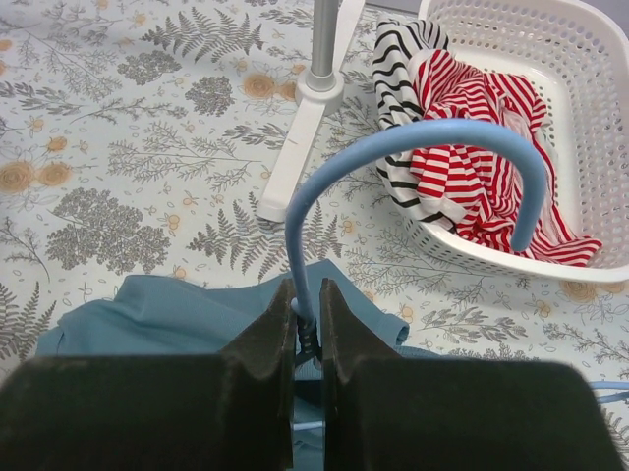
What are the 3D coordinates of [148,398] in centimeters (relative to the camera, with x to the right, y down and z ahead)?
(-1.4, 1.3, 3.2)

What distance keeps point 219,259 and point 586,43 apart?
501mm

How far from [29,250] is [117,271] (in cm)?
9.0

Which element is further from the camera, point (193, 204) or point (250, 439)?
point (193, 204)

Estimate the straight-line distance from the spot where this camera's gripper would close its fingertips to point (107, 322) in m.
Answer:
0.226

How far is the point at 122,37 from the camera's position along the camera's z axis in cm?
49.0

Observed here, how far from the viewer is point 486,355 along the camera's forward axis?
37.2 centimetres

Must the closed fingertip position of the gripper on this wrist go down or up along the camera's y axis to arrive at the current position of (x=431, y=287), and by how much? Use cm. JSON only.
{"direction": "down", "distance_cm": 2.9}

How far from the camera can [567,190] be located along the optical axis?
442mm

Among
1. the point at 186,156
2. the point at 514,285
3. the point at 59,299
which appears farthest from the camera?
the point at 186,156

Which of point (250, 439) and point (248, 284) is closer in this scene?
point (250, 439)

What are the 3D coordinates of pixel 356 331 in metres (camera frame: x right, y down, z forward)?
(0.010, 0.022, 0.093)

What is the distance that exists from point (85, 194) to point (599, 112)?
0.577 m

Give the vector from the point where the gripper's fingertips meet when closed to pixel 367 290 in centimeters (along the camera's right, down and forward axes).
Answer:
(5.4, 3.2, 23.9)

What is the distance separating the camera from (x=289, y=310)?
10.8cm

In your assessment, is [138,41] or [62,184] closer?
[62,184]

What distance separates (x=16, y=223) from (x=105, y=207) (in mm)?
87

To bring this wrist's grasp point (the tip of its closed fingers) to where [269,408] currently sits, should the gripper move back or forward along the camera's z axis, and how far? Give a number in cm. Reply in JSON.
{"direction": "back", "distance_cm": 9.8}

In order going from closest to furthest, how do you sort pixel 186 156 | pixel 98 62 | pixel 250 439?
pixel 250 439, pixel 186 156, pixel 98 62

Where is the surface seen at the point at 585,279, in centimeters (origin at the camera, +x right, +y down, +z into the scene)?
(22.2, 3.2, 31.3)

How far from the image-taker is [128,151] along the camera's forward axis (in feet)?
1.403

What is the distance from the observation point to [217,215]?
1.333 ft

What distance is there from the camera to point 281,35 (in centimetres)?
51.2

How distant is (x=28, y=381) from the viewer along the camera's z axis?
0.108 ft

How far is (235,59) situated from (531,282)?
438 millimetres

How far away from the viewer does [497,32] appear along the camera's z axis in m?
0.489

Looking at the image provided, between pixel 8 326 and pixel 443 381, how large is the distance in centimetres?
43.6
